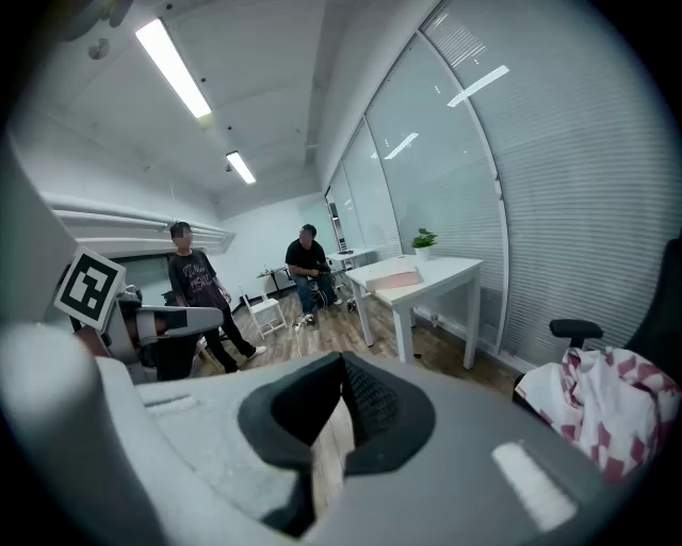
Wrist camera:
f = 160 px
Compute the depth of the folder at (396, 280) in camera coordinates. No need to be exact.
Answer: It's 0.7 m away.
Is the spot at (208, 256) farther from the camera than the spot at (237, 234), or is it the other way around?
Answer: the spot at (237, 234)
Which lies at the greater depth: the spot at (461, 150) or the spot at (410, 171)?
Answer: The spot at (410, 171) is the farther one.
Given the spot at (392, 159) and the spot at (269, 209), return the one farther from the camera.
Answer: The spot at (269, 209) is deeper.
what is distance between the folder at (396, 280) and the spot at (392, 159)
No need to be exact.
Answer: approx 1.3 m
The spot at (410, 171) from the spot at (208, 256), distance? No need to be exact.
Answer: Around 4.3 m, point to point.
